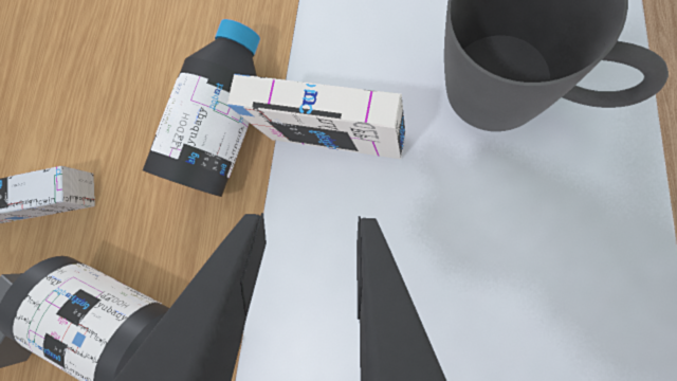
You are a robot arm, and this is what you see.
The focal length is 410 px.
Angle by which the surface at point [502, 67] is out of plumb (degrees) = 90
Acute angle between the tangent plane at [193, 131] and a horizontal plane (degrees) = 21
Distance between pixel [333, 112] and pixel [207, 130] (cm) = 9.5
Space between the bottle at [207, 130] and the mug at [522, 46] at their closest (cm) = 12.9
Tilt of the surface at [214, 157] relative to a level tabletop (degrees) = 59
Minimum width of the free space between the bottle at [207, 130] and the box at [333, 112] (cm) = 1.0
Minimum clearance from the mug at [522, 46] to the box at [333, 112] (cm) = 3.2
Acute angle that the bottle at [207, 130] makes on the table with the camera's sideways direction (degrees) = 71
